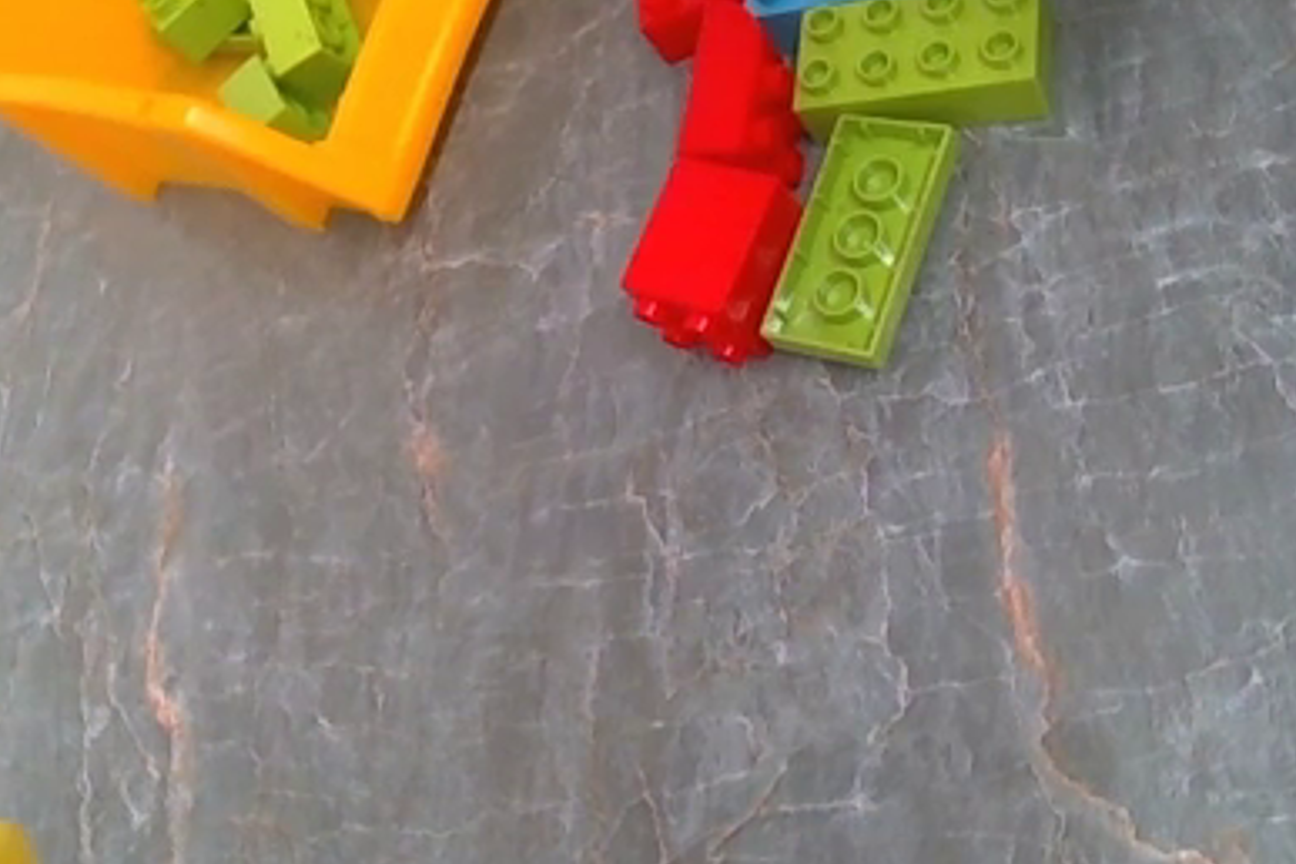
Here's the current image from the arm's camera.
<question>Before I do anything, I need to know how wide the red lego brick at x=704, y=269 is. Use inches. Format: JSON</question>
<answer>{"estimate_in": 1.4}</answer>
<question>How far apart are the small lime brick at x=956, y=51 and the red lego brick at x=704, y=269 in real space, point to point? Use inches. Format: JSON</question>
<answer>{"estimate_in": 3.3}</answer>
